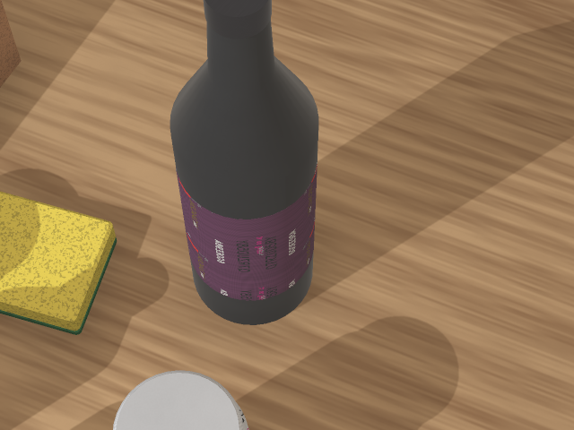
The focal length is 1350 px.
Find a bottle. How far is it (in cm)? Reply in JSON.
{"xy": [247, 169], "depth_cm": 66.5}
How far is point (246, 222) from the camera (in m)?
0.708
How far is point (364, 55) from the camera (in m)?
0.926
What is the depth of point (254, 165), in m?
0.663
